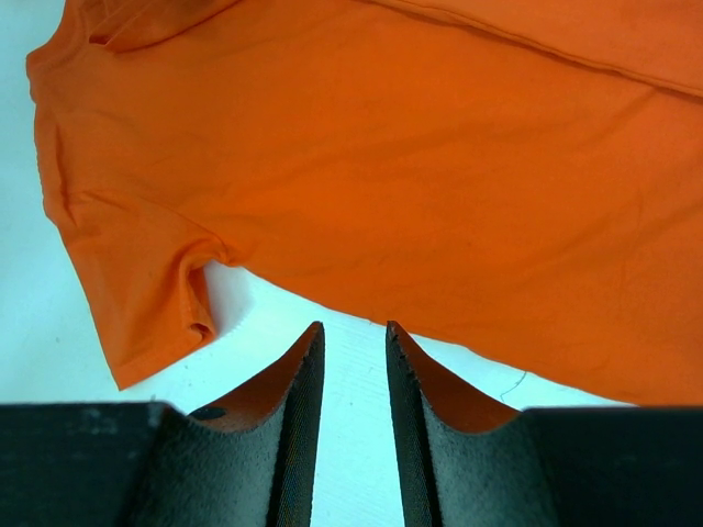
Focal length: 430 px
### What margin of depth does the spot at pixel [105, 121] have over the spot at pixel [605, 371], in cm?
About 8.8 cm

### Measure how far the spot at pixel [120, 83] and the spot at pixel [344, 346] are from each other. Answer in cm.
About 30.1 cm

### depth of the spot at pixel [344, 346]
Answer in cm.
About 33.7 cm

### Compute the depth of the spot at pixel [120, 83] in camera coordinates. Answer in cm.
About 37.5 cm

### Tell me the distance between the camera and the spot at pixel [183, 158]. Answer in cm.
About 36.3 cm

